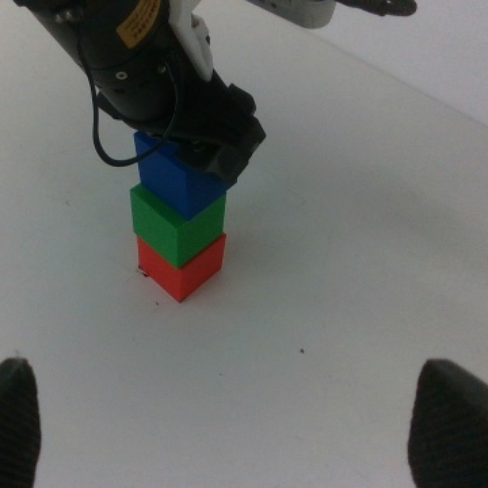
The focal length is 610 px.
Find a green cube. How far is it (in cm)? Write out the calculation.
Location: (178, 236)
Edges: (133, 224), (222, 233)
Span in pixels = √((222 - 133)² + (233 - 224)²) = 89 px
True span ≈ 6.8 cm
Depth = focal length · true span / span in pixels = 610 · 6.8 / 89 = 46.6 cm
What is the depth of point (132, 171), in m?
0.57
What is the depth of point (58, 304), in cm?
49.2
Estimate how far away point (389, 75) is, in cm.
67.1
